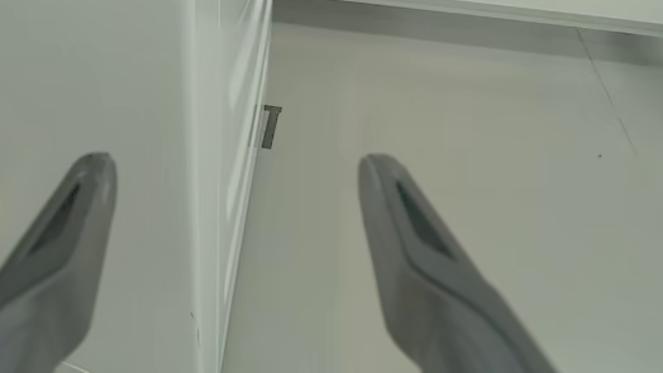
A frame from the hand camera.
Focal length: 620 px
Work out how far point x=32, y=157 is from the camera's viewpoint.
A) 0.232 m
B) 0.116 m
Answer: A)
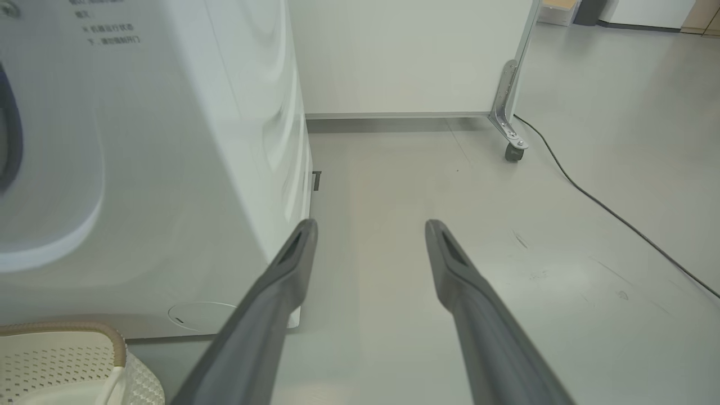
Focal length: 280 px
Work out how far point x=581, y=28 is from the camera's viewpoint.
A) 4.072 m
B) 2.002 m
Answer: B)
